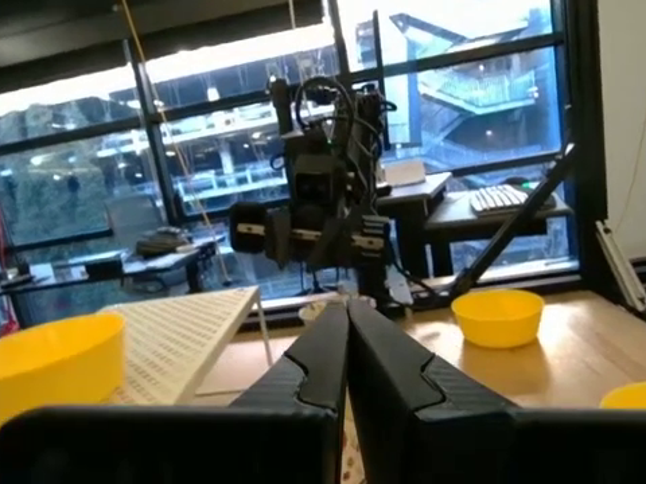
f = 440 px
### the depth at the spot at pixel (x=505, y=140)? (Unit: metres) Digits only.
3.15

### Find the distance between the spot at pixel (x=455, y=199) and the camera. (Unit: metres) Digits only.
1.49

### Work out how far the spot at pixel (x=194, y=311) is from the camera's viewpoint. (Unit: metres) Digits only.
0.49

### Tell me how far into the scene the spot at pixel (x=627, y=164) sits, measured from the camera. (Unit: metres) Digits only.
2.59

